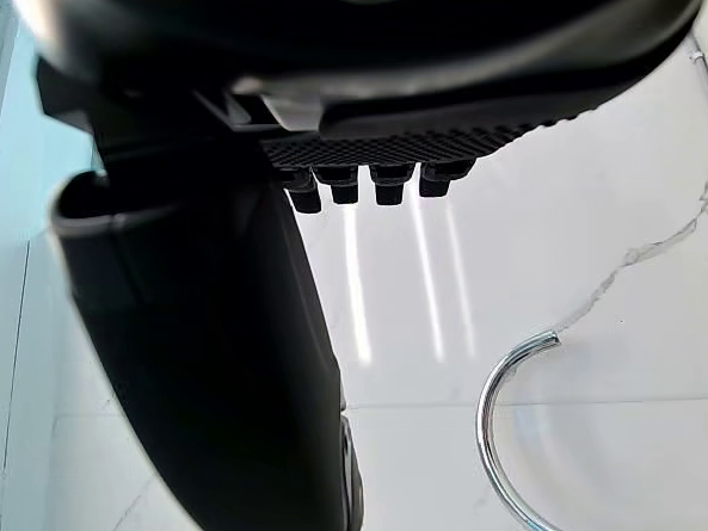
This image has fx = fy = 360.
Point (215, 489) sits 6.5 centimeters from the camera.
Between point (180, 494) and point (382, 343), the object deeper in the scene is point (382, 343).
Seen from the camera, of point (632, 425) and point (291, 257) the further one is point (632, 425).
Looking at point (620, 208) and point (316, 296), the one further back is point (620, 208).
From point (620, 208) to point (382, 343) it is 38.4 centimeters.
